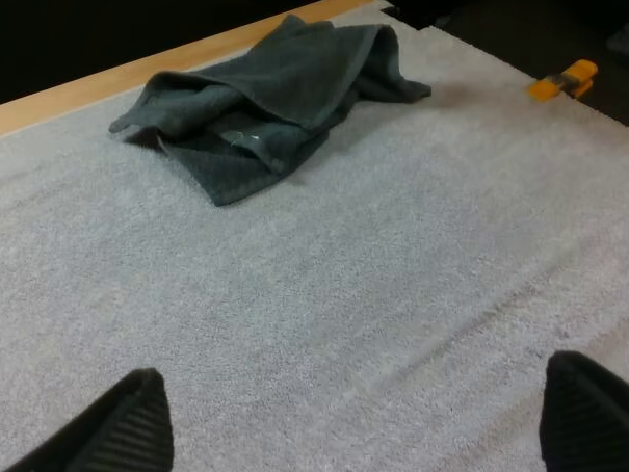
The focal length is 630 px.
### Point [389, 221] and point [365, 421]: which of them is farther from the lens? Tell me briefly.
Point [389, 221] is deeper.

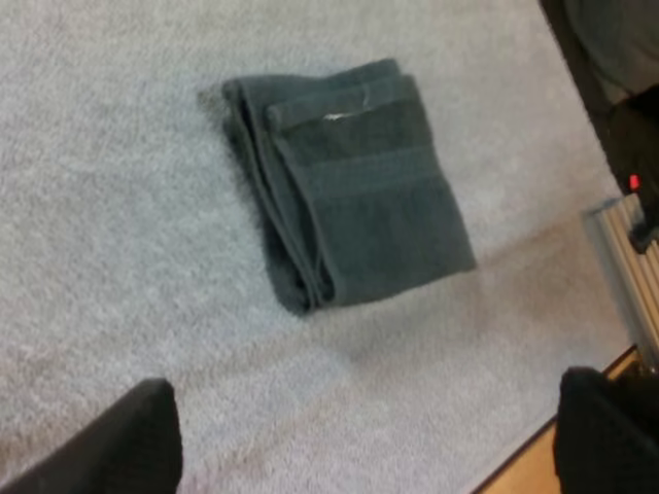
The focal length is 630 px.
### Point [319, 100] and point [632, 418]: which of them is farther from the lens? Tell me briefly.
Point [319, 100] is deeper.

